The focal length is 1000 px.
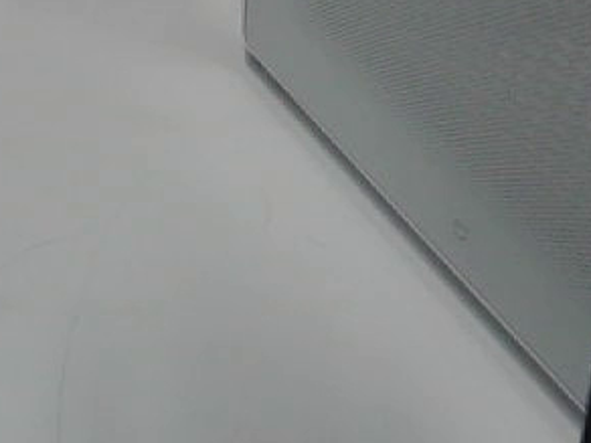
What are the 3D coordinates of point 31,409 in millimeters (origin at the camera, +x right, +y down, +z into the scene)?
(-107, 76, 397)

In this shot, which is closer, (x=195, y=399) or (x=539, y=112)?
(x=539, y=112)

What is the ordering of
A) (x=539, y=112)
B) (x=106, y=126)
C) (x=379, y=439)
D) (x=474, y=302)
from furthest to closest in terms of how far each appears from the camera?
(x=106, y=126) → (x=474, y=302) → (x=379, y=439) → (x=539, y=112)

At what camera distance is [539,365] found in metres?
0.43

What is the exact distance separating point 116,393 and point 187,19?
9.73 inches

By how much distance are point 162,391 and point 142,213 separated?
0.10 meters

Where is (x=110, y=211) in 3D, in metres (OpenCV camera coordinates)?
(-0.088, -0.005, 0.468)

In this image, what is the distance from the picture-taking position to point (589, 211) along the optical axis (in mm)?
369

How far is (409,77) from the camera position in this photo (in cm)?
42.8

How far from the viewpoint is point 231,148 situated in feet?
1.65

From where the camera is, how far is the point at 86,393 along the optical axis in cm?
40.3

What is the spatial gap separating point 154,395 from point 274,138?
0.525ft

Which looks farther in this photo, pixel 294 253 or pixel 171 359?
pixel 294 253

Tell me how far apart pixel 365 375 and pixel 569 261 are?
9.3cm

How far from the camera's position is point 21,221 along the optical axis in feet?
1.51

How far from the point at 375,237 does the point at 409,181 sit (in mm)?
30

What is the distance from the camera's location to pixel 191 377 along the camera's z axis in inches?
16.24

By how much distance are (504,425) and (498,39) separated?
0.15m

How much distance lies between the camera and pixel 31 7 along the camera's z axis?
566 mm

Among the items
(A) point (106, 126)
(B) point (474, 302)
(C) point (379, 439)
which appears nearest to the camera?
(C) point (379, 439)

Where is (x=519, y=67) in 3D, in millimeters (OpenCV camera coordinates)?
(80, -55, 370)

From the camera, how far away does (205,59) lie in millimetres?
545

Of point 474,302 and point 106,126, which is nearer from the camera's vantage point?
point 474,302
